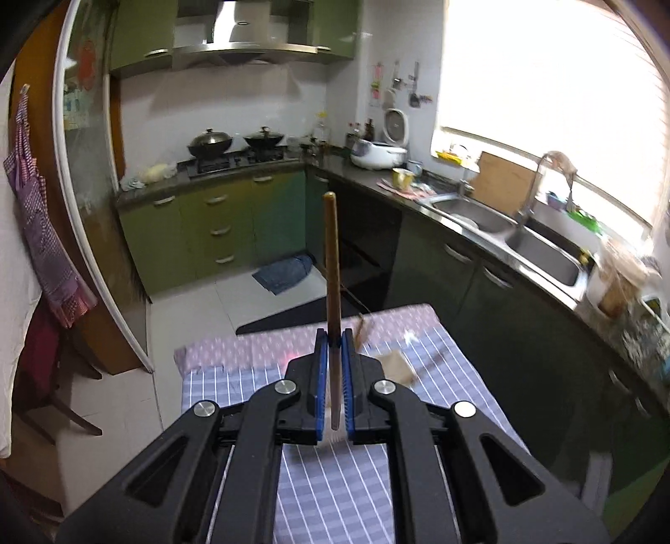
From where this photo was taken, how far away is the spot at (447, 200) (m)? 1.129 m
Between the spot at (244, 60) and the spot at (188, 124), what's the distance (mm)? 621 mm
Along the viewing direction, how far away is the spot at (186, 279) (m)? 1.594 m
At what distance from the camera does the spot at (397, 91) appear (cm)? 139.5 cm
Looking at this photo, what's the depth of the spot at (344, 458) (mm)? 332 mm
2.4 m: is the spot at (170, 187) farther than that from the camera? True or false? false
